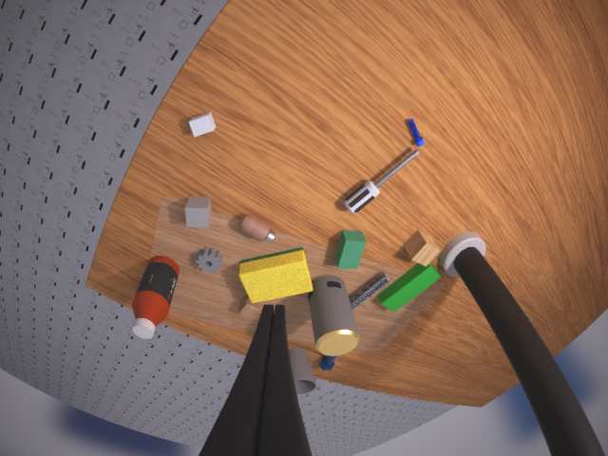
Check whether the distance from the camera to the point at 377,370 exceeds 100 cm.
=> no
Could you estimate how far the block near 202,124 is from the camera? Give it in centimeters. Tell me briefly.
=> Approximately 33.1 cm.
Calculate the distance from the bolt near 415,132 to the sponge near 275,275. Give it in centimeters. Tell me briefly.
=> ~28.1 cm
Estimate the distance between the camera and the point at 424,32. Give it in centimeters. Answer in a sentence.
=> The point at 424,32 sits about 30.4 cm away.
